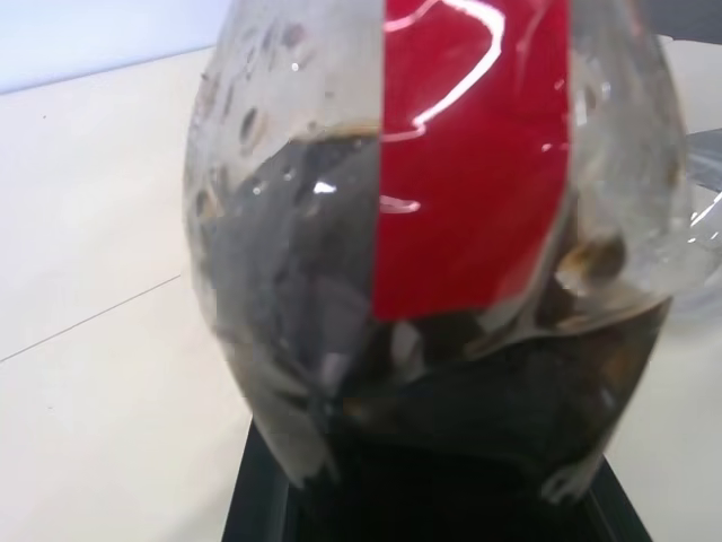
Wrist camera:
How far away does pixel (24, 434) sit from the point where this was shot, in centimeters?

Somewhere near 16.8 cm.

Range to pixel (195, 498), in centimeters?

Roughly 15.0 cm from the viewpoint.

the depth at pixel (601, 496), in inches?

Its depth is about 2.5 in.

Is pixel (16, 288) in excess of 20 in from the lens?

no

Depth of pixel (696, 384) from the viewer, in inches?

7.2 in or so.

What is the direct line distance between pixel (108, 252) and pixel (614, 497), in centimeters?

Roughly 26.3 cm.

